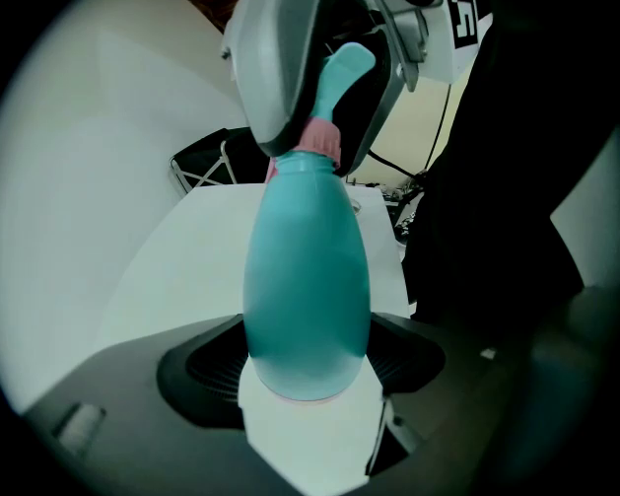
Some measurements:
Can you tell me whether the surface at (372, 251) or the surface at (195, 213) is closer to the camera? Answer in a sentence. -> The surface at (372, 251) is nearer the lens.
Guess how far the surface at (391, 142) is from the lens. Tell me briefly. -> Depth: 130.0 centimetres.
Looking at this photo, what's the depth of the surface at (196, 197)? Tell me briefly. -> About 38.6 centimetres.
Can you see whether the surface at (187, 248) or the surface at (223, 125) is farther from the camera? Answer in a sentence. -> The surface at (223, 125) is farther.
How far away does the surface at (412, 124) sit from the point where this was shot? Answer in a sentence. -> I'd estimate 108.8 centimetres.
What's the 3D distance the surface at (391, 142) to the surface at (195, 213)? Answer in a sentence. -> They're about 188.2 centimetres apart.
